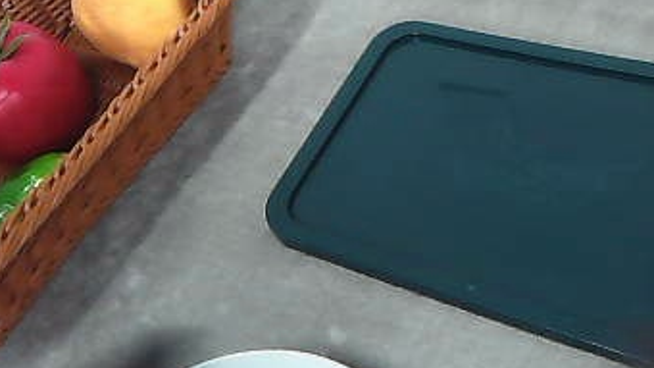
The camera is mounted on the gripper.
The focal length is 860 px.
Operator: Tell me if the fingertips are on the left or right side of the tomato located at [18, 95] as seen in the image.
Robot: right
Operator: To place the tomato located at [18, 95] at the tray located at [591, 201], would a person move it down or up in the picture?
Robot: down
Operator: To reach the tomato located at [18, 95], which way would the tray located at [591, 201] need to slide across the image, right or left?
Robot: left
